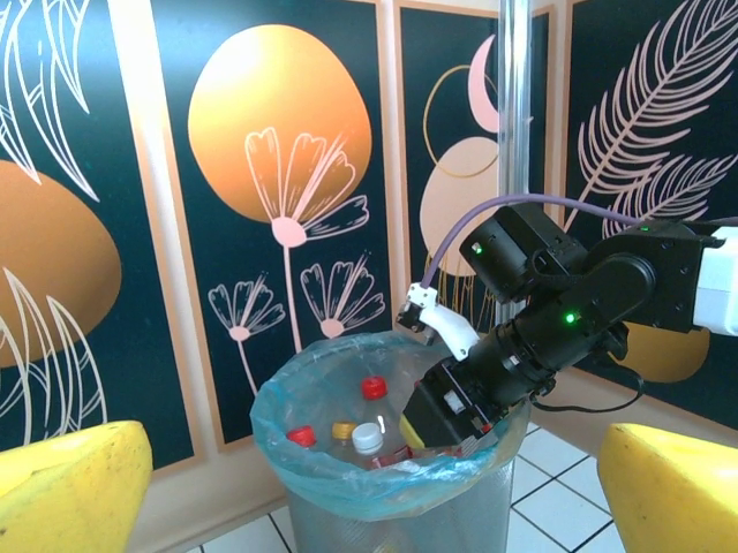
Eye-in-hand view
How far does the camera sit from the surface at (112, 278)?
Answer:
That's 55 centimetres.
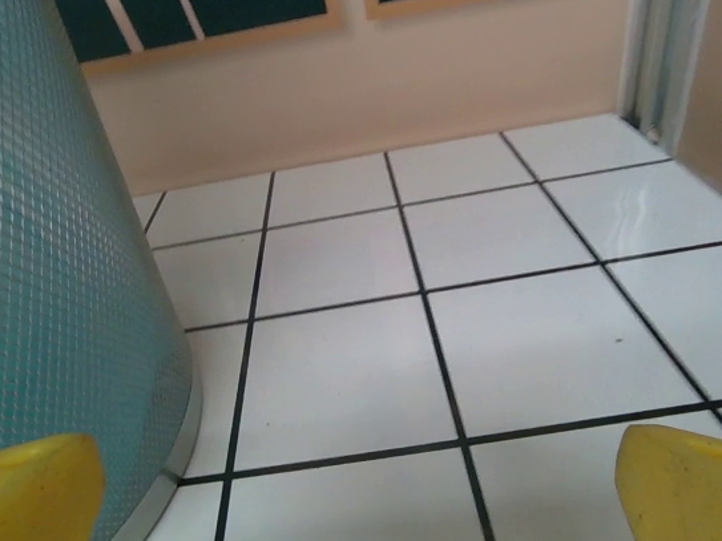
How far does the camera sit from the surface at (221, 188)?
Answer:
That's 45 centimetres.
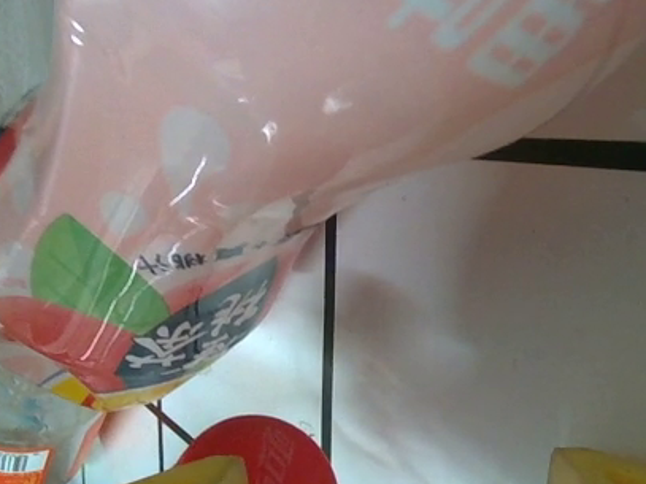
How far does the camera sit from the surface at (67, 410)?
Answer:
That's 22 centimetres.
